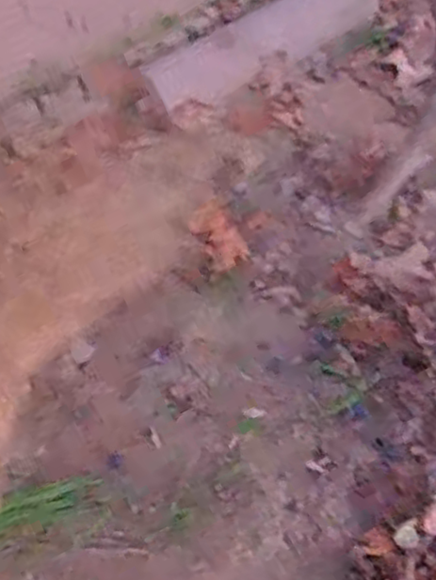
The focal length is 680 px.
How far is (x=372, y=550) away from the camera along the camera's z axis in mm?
1013

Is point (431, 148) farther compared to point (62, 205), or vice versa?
point (431, 148)

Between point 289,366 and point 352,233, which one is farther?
point 352,233

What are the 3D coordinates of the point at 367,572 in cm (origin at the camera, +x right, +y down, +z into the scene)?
(21.7, 41.5, 99.9)

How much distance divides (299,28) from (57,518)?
1293 mm

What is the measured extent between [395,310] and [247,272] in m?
0.294

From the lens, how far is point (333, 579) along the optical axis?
1.005 metres

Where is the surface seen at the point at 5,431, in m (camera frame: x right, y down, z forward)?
(-0.385, 0.258, 1.188)

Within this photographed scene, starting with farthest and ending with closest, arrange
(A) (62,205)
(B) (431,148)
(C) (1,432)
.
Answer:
(B) (431,148) > (A) (62,205) > (C) (1,432)

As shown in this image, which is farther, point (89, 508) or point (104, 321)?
point (104, 321)

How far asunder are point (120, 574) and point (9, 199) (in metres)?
0.769

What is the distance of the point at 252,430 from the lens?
1.173m

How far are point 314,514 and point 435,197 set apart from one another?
30.13 inches

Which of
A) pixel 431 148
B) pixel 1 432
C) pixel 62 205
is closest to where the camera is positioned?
pixel 1 432

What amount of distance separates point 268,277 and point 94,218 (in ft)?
1.197

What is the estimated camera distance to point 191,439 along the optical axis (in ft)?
3.849

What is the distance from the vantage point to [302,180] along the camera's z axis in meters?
1.501

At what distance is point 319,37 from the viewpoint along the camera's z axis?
1.756 metres

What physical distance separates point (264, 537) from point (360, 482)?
17.4 centimetres

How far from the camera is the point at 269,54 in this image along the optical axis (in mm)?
1720

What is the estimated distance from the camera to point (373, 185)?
1.451 meters

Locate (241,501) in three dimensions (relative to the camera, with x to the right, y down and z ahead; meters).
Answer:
(0.036, 0.344, 1.092)

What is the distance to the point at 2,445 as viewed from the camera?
1166mm
